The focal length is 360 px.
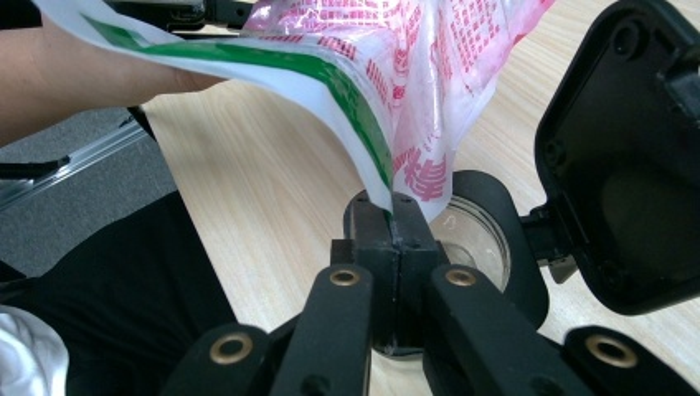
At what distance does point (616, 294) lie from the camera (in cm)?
11.1

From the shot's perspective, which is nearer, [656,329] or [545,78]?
[656,329]

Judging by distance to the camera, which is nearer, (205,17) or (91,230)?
(205,17)

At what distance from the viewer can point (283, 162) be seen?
28.7cm

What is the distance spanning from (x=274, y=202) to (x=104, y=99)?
0.122 meters

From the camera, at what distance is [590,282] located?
0.402 feet

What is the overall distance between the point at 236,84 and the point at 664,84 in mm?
327

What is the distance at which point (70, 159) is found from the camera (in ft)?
3.938

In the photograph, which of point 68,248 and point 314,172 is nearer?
point 314,172

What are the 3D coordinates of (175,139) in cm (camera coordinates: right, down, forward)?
(-15.5, -5.2, 31.9)

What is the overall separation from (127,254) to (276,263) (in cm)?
20.6

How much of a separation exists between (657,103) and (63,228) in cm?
138.1

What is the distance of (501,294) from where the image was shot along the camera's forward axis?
0.216ft

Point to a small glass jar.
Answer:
(476, 236)

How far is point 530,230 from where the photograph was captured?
146 mm

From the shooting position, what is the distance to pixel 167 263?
0.351 meters

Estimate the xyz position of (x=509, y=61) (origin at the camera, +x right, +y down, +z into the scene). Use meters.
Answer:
(0.135, -0.115, 0.301)

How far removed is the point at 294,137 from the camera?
0.298 metres
